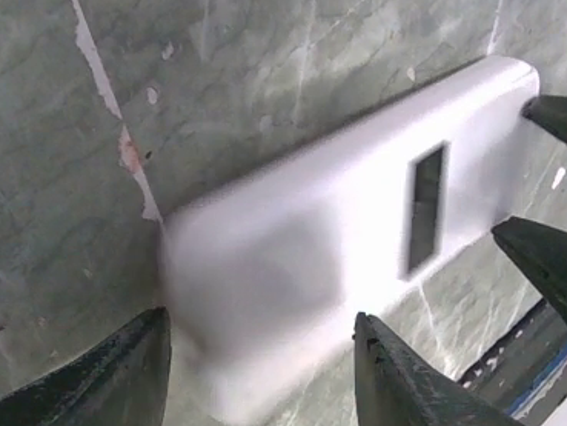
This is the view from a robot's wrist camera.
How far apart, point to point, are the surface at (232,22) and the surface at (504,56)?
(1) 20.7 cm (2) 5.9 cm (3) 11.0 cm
3
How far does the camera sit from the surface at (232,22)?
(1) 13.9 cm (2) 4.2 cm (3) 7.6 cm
1
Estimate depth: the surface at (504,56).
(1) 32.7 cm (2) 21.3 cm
2
